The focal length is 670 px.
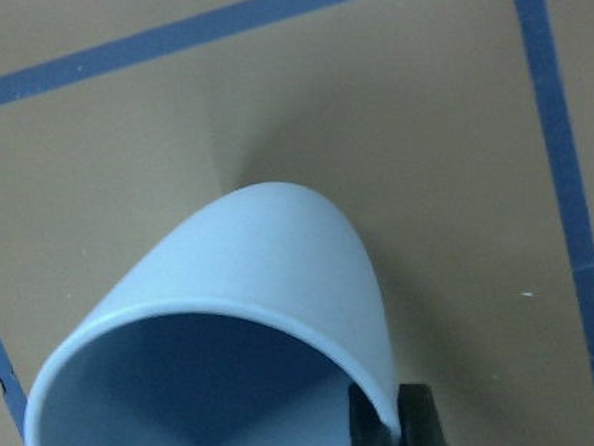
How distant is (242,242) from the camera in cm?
16.4

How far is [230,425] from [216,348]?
29 mm

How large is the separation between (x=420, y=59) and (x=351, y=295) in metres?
0.104

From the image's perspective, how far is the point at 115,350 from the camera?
0.181 metres

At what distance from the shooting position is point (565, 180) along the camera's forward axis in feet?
0.762

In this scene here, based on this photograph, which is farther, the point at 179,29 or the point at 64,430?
the point at 179,29

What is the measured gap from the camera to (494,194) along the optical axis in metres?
0.237

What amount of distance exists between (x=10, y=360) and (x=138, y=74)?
0.133m

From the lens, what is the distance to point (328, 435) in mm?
197

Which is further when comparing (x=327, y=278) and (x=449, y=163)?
(x=449, y=163)

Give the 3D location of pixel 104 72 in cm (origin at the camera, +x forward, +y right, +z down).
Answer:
(25.1, -6.9, -5.4)

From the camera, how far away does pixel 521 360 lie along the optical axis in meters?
0.251

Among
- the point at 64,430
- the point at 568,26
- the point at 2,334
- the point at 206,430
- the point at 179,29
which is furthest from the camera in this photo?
the point at 2,334

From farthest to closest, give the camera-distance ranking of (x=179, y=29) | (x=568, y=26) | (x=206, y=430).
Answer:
(x=179, y=29) > (x=568, y=26) > (x=206, y=430)

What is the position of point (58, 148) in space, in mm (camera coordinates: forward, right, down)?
(261, -89, -27)

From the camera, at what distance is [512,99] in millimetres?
229

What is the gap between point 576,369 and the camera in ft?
0.813

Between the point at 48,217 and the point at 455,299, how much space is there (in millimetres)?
160

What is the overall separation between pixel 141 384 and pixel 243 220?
0.055 meters

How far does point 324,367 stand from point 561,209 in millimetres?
101

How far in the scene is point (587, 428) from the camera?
25.3cm

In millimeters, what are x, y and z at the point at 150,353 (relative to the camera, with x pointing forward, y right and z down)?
(199, -43, 38)

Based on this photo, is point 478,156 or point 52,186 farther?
point 52,186
